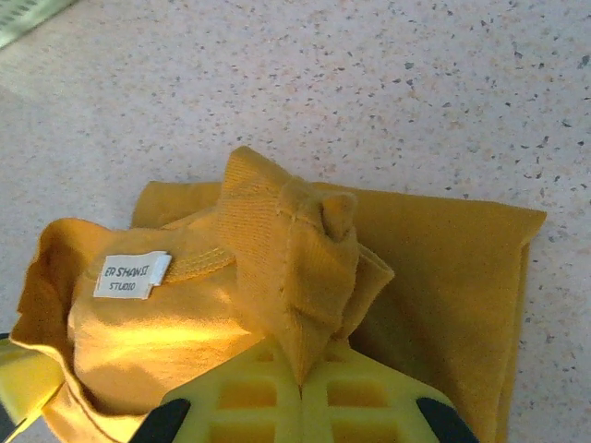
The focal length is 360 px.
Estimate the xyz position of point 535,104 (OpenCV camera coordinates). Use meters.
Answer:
(0.103, -0.052, 0.154)

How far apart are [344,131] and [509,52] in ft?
0.27

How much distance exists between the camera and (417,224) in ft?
0.54

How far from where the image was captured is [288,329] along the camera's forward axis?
7.7 centimetres

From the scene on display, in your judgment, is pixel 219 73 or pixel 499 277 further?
pixel 219 73

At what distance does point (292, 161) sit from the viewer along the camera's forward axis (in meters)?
0.21

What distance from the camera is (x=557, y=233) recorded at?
147mm

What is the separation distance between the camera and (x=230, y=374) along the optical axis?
73 millimetres

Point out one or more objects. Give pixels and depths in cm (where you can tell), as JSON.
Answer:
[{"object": "t-shirt", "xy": [295, 268], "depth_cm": 7.8}, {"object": "white neck label", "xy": [132, 275]}]

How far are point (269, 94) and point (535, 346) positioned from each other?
7.52 inches

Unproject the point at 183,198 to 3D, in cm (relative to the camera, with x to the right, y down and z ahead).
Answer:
(-7.1, -1.7, 22.7)

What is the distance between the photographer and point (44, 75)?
14.44 inches

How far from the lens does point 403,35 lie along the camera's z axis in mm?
185

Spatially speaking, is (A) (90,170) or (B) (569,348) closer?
(B) (569,348)

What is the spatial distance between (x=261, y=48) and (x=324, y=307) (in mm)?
201

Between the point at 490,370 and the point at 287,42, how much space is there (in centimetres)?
20.4

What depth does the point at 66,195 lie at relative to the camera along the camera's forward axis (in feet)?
1.08

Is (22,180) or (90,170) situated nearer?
(90,170)
